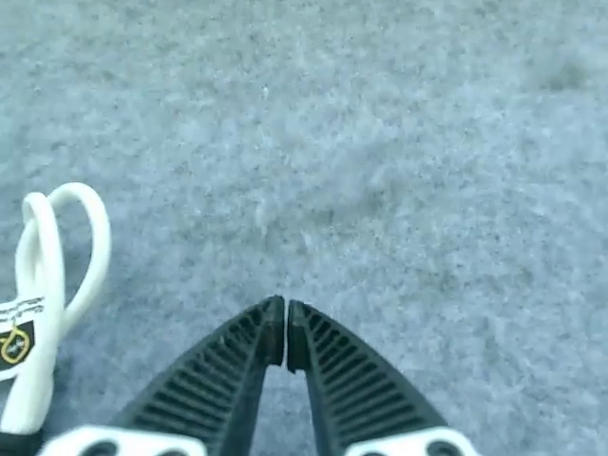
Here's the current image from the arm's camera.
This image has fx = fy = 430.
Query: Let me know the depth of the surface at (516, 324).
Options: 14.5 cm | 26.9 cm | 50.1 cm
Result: 14.5 cm
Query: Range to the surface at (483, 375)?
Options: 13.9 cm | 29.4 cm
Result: 13.9 cm
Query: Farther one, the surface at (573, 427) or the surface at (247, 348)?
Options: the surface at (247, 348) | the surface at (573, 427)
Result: the surface at (573, 427)
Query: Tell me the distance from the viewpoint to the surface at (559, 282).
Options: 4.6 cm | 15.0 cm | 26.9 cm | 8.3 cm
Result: 15.0 cm
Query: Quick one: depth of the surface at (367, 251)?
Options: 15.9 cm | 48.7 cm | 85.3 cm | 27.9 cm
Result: 15.9 cm
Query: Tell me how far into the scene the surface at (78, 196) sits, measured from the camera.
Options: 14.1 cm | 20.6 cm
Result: 14.1 cm
